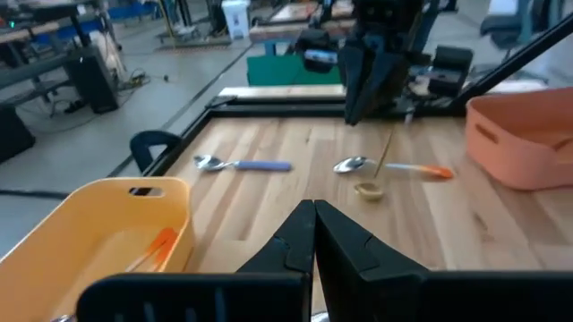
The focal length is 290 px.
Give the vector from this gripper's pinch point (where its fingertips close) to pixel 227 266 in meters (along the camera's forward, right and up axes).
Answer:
(0.219, -0.079, -0.098)

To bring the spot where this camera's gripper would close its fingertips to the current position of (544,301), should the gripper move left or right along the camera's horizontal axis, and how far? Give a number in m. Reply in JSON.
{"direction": "right", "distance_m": 0.022}

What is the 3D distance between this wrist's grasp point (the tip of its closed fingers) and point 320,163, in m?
0.371

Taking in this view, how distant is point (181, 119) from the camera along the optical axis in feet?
9.165

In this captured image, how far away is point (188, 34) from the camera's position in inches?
204.37

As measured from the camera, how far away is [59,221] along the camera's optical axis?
12.18 inches

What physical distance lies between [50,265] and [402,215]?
39.8 cm

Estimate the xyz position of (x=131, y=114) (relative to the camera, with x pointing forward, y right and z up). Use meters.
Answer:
(3.028, -1.651, 0.520)

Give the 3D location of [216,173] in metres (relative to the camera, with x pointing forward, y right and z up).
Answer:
(0.479, -0.119, -0.017)

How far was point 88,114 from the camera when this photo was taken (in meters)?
3.136

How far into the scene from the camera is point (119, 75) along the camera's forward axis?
3832 millimetres

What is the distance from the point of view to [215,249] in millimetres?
349

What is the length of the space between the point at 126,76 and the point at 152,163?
13.931ft

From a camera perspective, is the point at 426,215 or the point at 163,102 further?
the point at 163,102

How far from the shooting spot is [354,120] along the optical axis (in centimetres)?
29.0

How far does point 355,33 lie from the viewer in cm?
31.7

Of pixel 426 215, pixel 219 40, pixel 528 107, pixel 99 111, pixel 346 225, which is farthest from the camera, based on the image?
pixel 219 40

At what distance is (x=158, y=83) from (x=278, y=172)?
3871 mm

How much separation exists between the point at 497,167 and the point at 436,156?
0.090 meters

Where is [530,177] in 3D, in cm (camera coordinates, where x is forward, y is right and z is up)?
(35.7, 30.2, -1.8)

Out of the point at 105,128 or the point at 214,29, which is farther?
the point at 214,29

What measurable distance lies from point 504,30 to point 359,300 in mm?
3191

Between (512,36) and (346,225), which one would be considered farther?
(512,36)

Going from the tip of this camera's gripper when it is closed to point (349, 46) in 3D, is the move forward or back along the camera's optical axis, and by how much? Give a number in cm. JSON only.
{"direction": "forward", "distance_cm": 20.0}

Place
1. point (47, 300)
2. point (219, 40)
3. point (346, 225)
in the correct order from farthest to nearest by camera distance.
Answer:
point (219, 40), point (47, 300), point (346, 225)

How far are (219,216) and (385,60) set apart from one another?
28.1 cm

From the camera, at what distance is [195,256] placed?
13.54 inches
